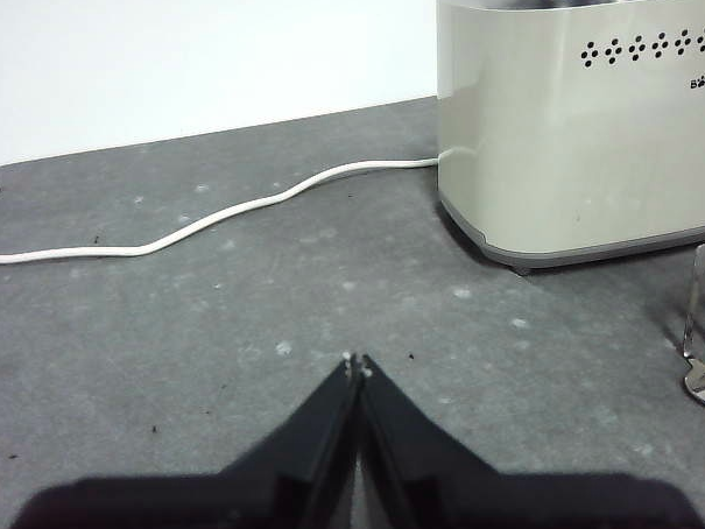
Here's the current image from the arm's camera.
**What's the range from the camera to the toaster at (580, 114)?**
29.5 cm

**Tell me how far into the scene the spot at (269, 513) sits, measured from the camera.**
5.3 cm

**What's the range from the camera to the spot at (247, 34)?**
67.9 cm

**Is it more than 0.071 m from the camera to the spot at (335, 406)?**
Yes

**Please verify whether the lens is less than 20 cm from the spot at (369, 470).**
Yes

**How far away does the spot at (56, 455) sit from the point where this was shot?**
27.5 cm

